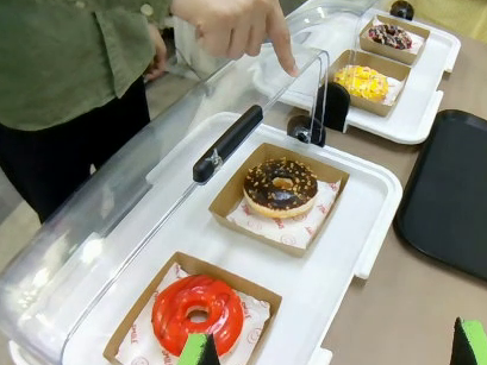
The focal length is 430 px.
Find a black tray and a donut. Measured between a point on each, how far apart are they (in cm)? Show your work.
Black tray: pixel (484, 209), depth ~ 58.9 cm
Donut: pixel (198, 293), depth ~ 41.5 cm
Gap in the image plane ~ 37.6 cm
Depth gap = 58.9 - 41.5 = 17.4 cm
Total distance = sqrt(gap in the image plane**2 + depth gap**2) = sqrt(37.6**2 + 17.4**2) = 41.4 cm
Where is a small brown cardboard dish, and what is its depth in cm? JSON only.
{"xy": [229, 197], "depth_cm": 52.3}
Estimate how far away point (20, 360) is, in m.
0.361
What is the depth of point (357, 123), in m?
0.651
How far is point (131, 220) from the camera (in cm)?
30.0
